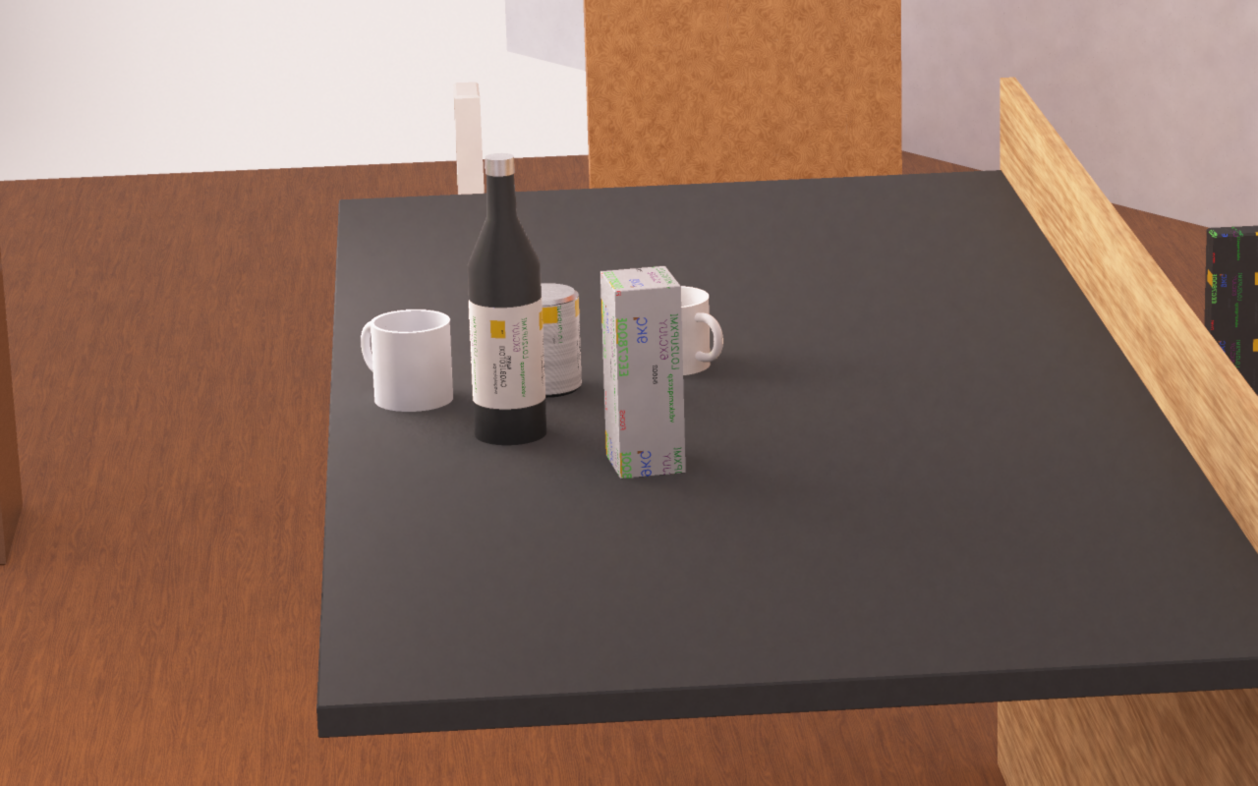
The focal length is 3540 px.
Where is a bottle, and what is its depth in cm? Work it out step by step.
Pixel: (505, 319)
Edges: (499, 153), (511, 445)
Size in the image = √((511 - 499)² + (445 - 153)²) = 292 px
True size ≈ 30.8 cm
Depth = focal length × true size / size in the image = 3540 × 30.8 / 292 = 373.4 cm
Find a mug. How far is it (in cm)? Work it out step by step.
Pixel: (410, 360)
Edges: (365, 362), (450, 358)
Size in the image = √((450 - 365)² + (362 - 358)²) = 85 px
True size ≈ 9.3 cm
Depth = focal length × true size / size in the image = 3540 × 9.3 / 85 = 387.3 cm
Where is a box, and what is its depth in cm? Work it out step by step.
Pixel: (643, 371)
Edges: (640, 268), (646, 476)
Size in the image = √((646 - 640)² + (476 - 268)²) = 208 px
True size ≈ 21.1 cm
Depth = focal length × true size / size in the image = 3540 × 21.1 / 208 = 359.1 cm
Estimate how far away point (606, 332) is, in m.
3.583
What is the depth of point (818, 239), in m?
4.410
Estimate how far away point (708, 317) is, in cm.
387.3
